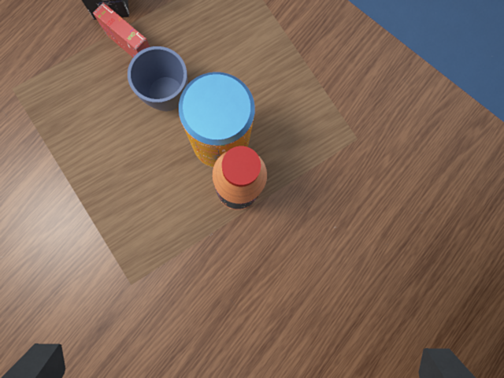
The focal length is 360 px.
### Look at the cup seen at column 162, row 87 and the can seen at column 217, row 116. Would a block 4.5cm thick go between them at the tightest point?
Nope.

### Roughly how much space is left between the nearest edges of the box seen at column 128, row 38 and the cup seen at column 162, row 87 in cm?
0.9cm.

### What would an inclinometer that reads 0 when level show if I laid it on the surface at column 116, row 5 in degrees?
90 degrees.

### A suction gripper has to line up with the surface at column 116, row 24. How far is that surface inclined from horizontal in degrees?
0 degrees.

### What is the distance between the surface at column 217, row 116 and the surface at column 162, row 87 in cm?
15.6cm.

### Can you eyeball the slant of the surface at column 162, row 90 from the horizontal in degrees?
0 degrees.

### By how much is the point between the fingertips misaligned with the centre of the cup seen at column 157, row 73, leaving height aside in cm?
21.6cm.

